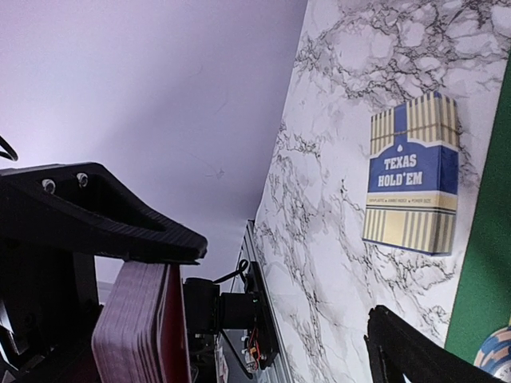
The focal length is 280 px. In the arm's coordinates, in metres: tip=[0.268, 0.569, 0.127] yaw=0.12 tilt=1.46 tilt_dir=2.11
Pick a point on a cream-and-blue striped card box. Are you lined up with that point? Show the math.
Cream-and-blue striped card box: at (412, 191)
Spot straight below the gripper: (442, 313)
Gap right in the picture ≈ 0.023 m (as if seen from straight overhead; perspective puts the point's pixel left of the landing spot)
Gap up in the picture ≈ 0.066 m
Picture right, in the arm's axes = (cos(yaw), sin(yaw)) = (cos(0.12), sin(0.12)) = (0.993, 0.120)
Picture up, in the arm's axes = (-sin(yaw), cos(yaw)) = (-0.120, 0.993)
Move = gap right × picture right + gap up × picture up = 0.023 × (0.993, 0.120) + 0.066 × (-0.120, 0.993) = (0.015, 0.068) m
Goal = tip + move = (0.268, 0.569) + (0.015, 0.068) = (0.283, 0.637) m
Length of the move = √(0.015² + 0.068²) = 0.070 m
Lined up (within 0.02 m)? 0.070 ≥ 0.02, so no
